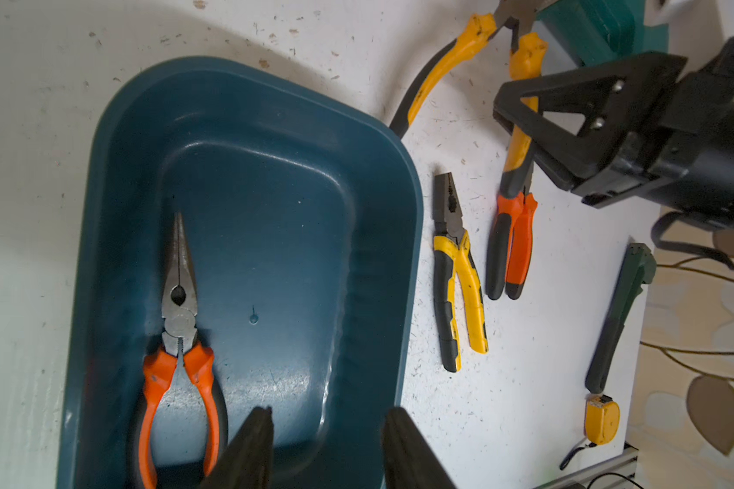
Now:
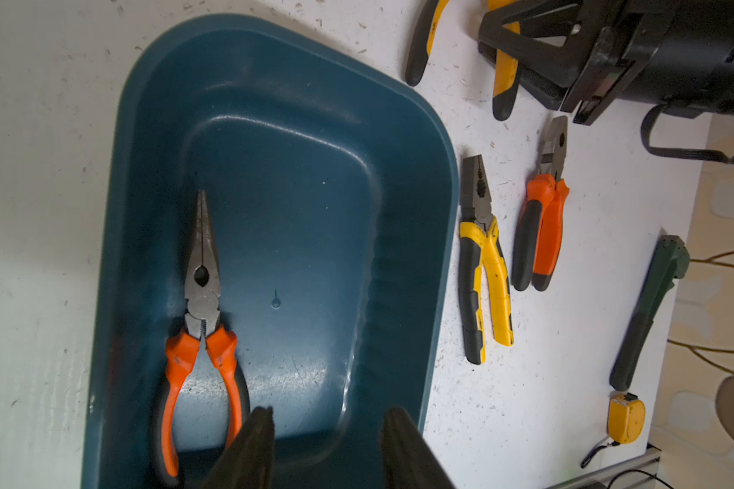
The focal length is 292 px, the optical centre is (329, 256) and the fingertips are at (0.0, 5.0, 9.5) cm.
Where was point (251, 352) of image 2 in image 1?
[230, 367]
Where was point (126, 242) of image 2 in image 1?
[99, 269]
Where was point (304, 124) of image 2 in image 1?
[279, 147]
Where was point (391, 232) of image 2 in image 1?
[365, 248]
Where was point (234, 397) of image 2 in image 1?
[211, 412]
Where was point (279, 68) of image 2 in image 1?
[251, 101]
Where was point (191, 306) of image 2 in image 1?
[168, 325]
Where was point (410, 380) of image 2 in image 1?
[382, 391]
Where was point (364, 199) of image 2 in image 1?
[339, 216]
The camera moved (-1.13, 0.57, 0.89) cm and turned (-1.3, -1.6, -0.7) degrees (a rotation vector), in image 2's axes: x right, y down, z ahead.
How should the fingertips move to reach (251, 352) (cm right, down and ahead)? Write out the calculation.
In image 1: (230, 367)
Lens distortion: small
Without the rotation = (230, 367) rotated by (1.3, 1.6, 0.7) degrees = (238, 357)
Shift in x = 238 − 251 = -13 px
Pixels from centre = 238 − 329 = -91 px
Depth = (focal length × move right − pixels from centre × move ahead) / shift = (292 × (-1.13) − (-91) × 0.89) / (-13) = (-329.96 − (-80.99)) / (-13) = -248.97 / (-13) = 19.2 cm
Right of the camera ≈ -5.1 cm
Down from the camera ≈ 5.9 cm
From the fingertips = (right, down, depth) − fingertips = (-5.1, 5.9, 19.2) − (0.0, 5.0, 9.5) = (-5.1, 0.9, 9.7) cm
Between the fingers? no
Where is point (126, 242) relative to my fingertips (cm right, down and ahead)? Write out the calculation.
In image 1: (99, 269)
Lens distortion: small, but non-square pixels can throw off triangulation
Depth by eye ≈ 10.9 cm
Right of the camera = (x − centre x) × depth / focal length = (126 − 329) × 10.9 / 292 = -7.6 cm
Down from the camera = (y − centre y) × depth / focal length = (242 − 256) × 10.9 / 292 = -0.5 cm
From the fingertips = (right, down, depth) − fingertips = (-7.6, -0.5, 10.9) − (0.0, 5.0, 9.5) = (-7.6, -5.5, 1.4) cm
Between the fingers? no
